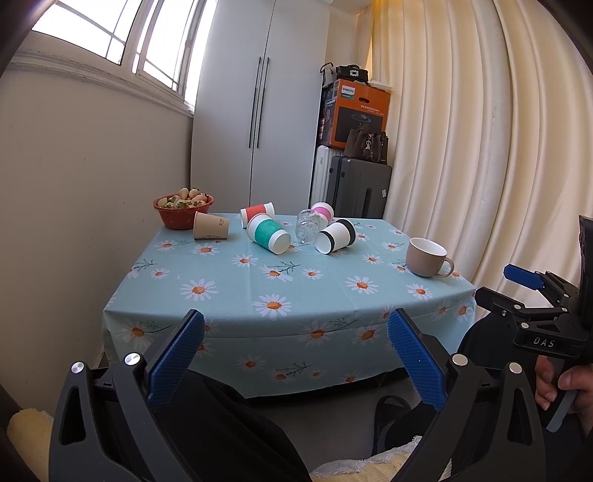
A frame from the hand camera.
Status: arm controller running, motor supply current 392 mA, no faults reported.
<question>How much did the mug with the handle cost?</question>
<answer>I can't tell its price from a photo.</answer>
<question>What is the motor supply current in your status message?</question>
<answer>The motor supply current is 392 mA.</answer>
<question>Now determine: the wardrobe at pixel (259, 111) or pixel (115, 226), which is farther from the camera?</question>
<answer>wardrobe at pixel (259, 111)</answer>
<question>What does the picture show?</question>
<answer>It shows a table with a light blue daisy-patterned tablecloth, holding several cups and a red basket, with a tall pale wardrobe and cream curtains behind it.</answer>
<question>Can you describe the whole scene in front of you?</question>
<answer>A table covered with a floral cloth stands in a room, with several cups lying on their sides, a mug and a filled red basket on top. Behind it are a tall pale wardrobe, a dark suitcase with an orange box and bags stacked near it, and long cream curtains. Your gripper's jaws with blue pads are in the foreground, and a person's hand holds another gripper at the right.</answer>
